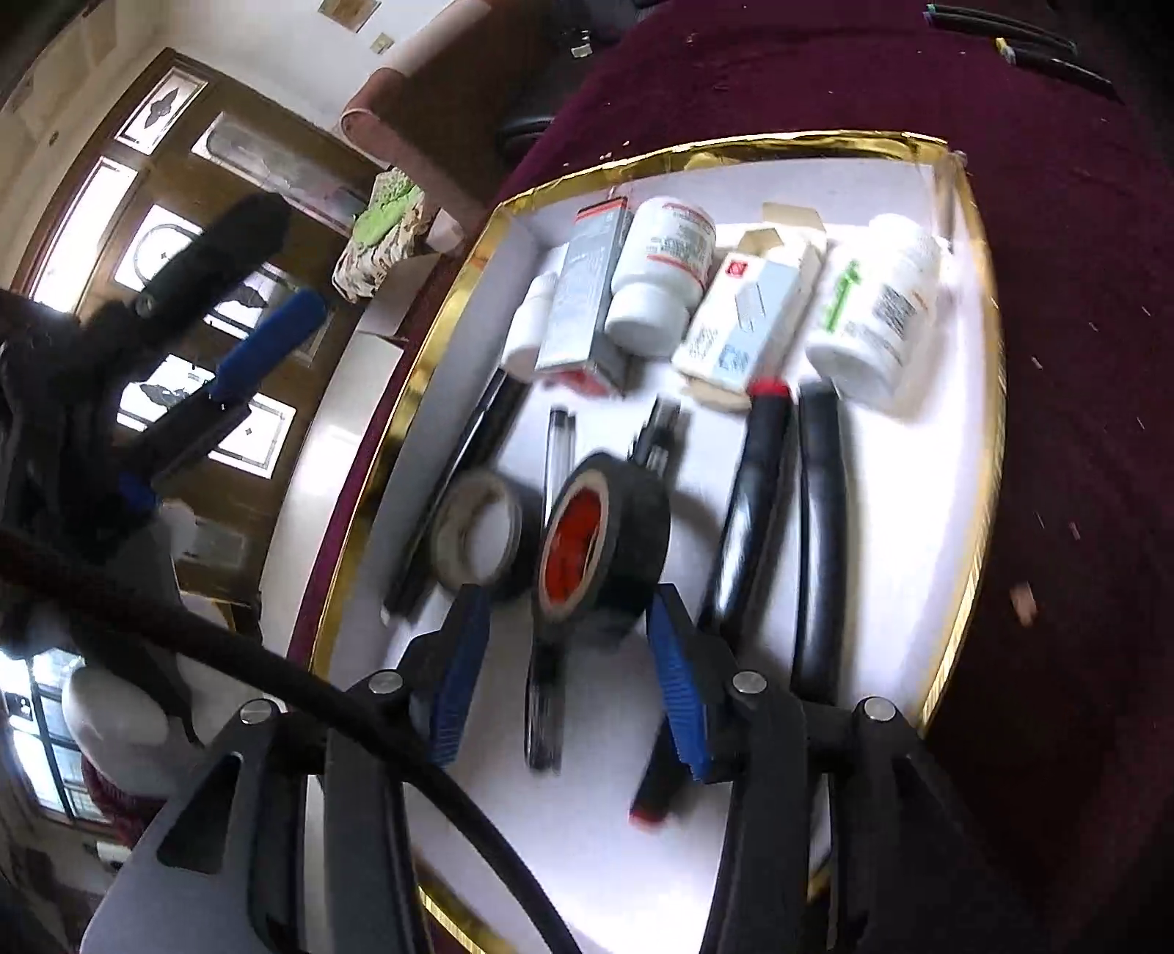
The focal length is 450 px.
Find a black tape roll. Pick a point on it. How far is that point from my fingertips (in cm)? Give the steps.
Where the fingertips would meet: pixel (568, 607), depth ≈ 12.9 cm
Black tape roll: pixel (596, 577), depth ≈ 11.1 cm
Forward = object depth - fingertip depth = 11.1 - 12.9 = -1.8 cm
Right of the fingertips ≈ 0.7 cm
Down from the fingertips ≈ -1.3 cm
Total distance = √(forward² + right² + down²) = √((-1.8)² + 0.7² + (-1.3)²) = 2.3 cm
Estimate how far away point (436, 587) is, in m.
0.21
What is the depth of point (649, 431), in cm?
15.2
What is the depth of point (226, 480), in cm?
230.8
